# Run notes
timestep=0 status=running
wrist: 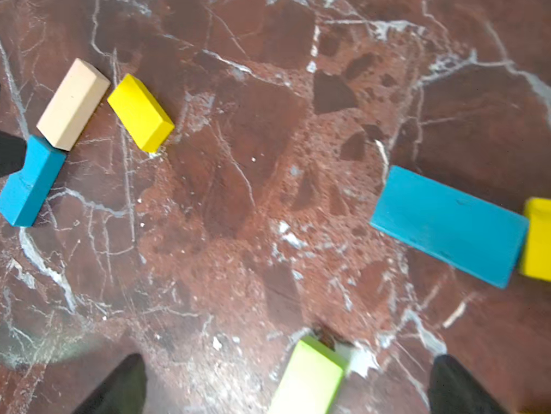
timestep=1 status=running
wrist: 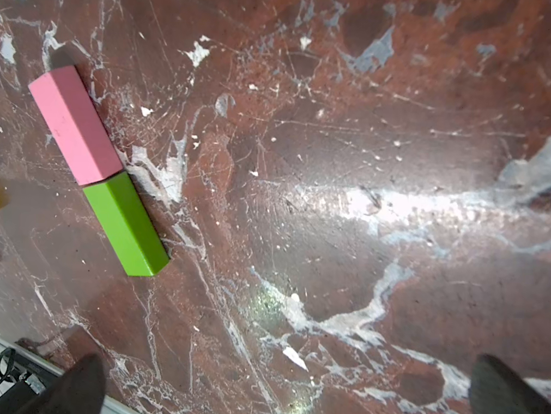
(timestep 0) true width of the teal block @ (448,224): 3.0 cm
